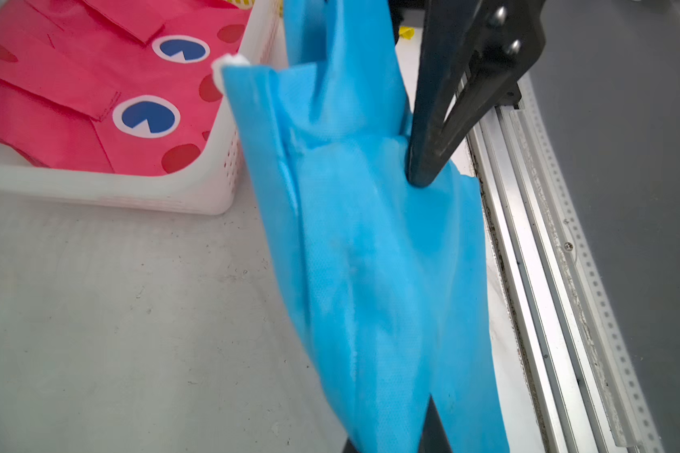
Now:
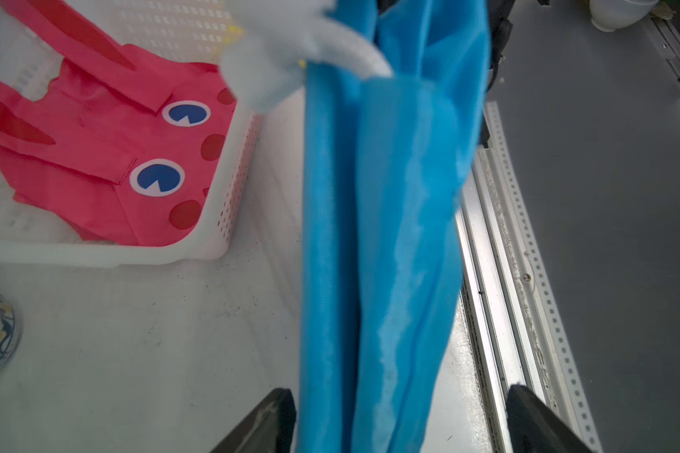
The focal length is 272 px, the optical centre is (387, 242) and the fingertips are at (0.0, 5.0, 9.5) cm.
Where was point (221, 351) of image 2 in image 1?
[226, 320]
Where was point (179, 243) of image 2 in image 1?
[172, 175]
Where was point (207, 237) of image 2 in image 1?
[209, 177]
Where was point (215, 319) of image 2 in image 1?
[217, 284]
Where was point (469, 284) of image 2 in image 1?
[506, 255]
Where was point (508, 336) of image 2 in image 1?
[550, 309]
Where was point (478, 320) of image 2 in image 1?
[517, 291]
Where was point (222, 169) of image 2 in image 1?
[226, 111]
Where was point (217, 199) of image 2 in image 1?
[221, 139]
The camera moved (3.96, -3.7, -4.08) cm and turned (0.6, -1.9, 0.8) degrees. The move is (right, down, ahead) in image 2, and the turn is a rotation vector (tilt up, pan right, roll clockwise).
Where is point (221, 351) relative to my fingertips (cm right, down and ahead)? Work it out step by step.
In image 1: (226, 320)
Lens distortion: small, but non-square pixels can throw off triangulation
Estimated depth ~ 27.7 cm
Right of the camera ~ -17.0 cm
Down from the camera ~ 10.5 cm
Offset = (right, down, depth) - fingertips = (-17.0, 10.5, 27.7) - (0.0, 5.0, 9.5) = (-17.0, 5.5, 18.2) cm
If I closed now, would that point be between the fingertips? no
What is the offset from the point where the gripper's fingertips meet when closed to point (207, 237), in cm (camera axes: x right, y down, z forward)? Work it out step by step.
In image 1: (209, 177)
Lens distortion: small
With the camera's turn undone = (209, 177) rotated by (-0.6, 1.9, -0.8) degrees = (221, 184)
Parallax in y = 184 - 237 = -53 px
Pixels from centre = 184 - 242 = -58 px
Depth = (focal length * move down - pixels from centre * move ahead) / parallax = (272 * (-3.7) - (-58) * (-4.08)) / (-53) = (-1006.4 - 236.64) / (-53) = -1243.04 / (-53) = 23.5 cm
Right of the camera ~ -15.7 cm
Down from the camera ~ -0.4 cm
Offset = (right, down, depth) - fingertips = (-15.7, -0.4, 23.5) - (0.0, 5.0, 9.5) = (-15.7, -5.4, 14.0) cm
If I closed now, would that point be between the fingertips? no
